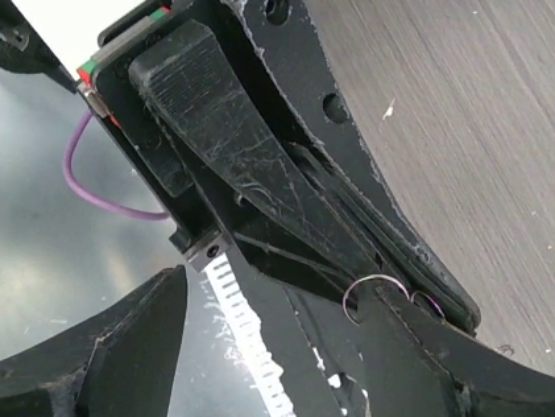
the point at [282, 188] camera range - 14.8 centimetres
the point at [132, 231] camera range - 56.2 centimetres
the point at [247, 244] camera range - 18.9 centimetres
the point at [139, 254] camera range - 55.8 centimetres
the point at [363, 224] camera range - 15.5 centimetres
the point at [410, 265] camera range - 15.5 centimetres
